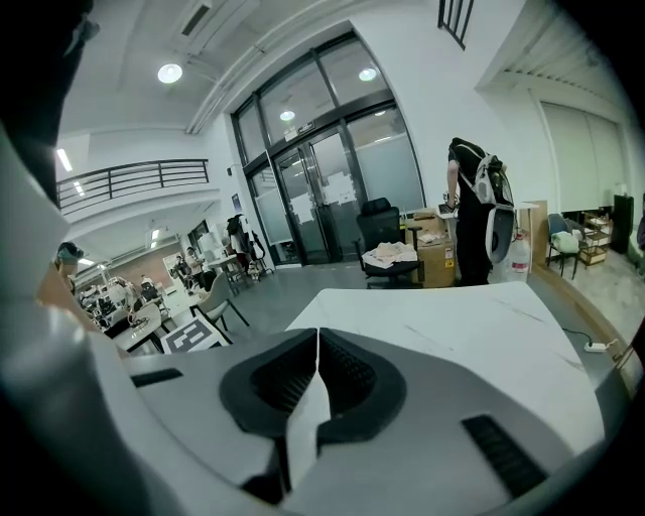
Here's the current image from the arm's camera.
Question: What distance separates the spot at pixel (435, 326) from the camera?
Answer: approximately 0.27 m

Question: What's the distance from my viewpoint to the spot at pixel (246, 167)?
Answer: approximately 3.15 m

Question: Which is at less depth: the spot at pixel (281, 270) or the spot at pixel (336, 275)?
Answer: the spot at pixel (336, 275)

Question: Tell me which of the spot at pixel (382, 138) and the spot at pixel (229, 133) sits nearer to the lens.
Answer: the spot at pixel (382, 138)

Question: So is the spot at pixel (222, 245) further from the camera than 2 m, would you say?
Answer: yes

